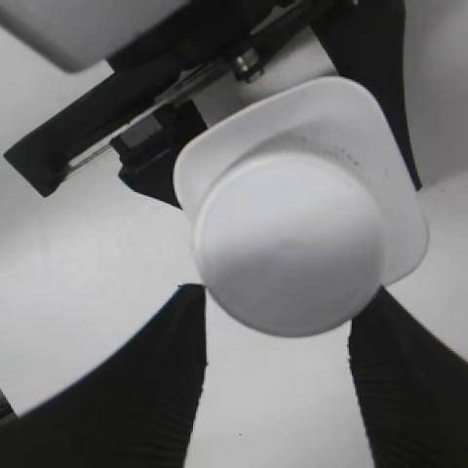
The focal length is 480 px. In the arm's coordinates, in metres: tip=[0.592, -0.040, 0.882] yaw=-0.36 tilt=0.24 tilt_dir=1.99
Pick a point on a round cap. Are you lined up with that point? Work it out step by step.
Round cap: at (287, 243)
Where the gripper would land: (278, 316)
Offset right in the picture ≈ 0.005 m
Offset up in the picture ≈ 0.026 m
Picture right, in the arm's axes = (cos(yaw), sin(yaw)) = (cos(-0.36), sin(-0.36)) = (0.936, -0.352)
Picture up, in the arm's axes = (-sin(yaw), cos(yaw)) = (0.352, 0.936)
Move = offset right × picture right + offset up × picture up = 0.005 × (0.936, -0.352) + 0.026 × (0.352, 0.936) = (0.014, 0.023) m
Target = tip + move = (0.592, -0.040) + (0.014, 0.023) = (0.606, -0.017) m
Distance to move = √(0.014² + 0.023²) = 0.027 m
Lined up (within 0.02 m)? 0.027 ≥ 0.02, so no
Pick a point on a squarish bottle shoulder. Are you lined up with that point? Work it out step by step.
Squarish bottle shoulder: at (382, 166)
Where the gripper would land: (278, 316)
Offset right in the picture ≈ 0.024 m
Offset up in the picture ≈ 0.038 m
Picture right, in the arm's axes = (cos(yaw), sin(yaw)) = (cos(-0.36), sin(-0.36)) = (0.936, -0.352)
Picture up, in the arm's axes = (-sin(yaw), cos(yaw)) = (0.352, 0.936)
Move = offset right × picture right + offset up × picture up = 0.024 × (0.936, -0.352) + 0.038 × (0.352, 0.936) = (0.036, 0.027) m
Target = tip + move = (0.592, -0.040) + (0.036, 0.027) = (0.628, -0.013) m
Distance to move = √(0.036² + 0.027²) = 0.045 m
Lined up (within 0.02 m)? 0.045 ≥ 0.02, so no
